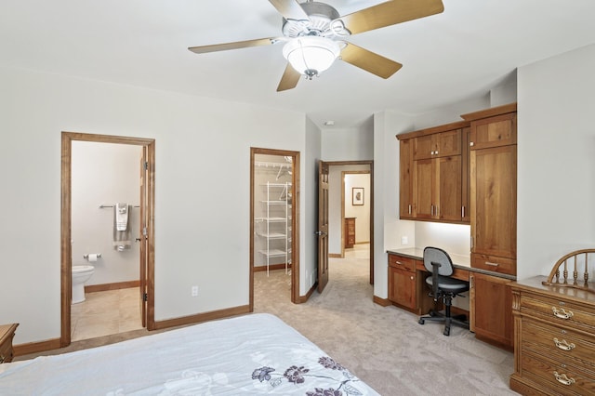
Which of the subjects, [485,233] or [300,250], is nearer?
[485,233]

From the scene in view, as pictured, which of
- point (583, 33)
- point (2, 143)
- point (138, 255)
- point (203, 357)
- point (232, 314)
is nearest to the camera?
point (203, 357)

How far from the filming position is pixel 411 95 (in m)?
3.56

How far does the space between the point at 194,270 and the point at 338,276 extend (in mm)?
3055

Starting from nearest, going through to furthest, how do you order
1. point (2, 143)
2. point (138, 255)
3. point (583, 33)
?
point (583, 33)
point (2, 143)
point (138, 255)

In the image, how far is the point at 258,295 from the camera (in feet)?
15.3

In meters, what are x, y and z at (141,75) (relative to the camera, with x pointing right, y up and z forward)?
(-1.52, 1.19, 3.00)

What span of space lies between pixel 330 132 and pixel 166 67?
3.08 metres

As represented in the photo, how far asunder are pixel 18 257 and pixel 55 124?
1290mm

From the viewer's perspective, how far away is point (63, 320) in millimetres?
3004

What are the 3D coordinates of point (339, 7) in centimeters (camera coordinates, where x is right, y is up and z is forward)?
(26, 117, 190)

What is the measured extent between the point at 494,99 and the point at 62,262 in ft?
15.6

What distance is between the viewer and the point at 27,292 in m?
2.88

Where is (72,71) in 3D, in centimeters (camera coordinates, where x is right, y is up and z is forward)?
(-212, 119, 290)

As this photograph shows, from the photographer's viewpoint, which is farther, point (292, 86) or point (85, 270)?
point (85, 270)

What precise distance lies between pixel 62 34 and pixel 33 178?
4.72ft

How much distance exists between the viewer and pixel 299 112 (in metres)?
4.27

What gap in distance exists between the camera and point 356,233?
9.31m

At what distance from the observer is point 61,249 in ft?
9.87

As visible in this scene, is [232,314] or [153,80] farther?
[232,314]

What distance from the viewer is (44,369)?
1.33m

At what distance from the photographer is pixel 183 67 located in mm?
2807

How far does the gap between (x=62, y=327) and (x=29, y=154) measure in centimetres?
168
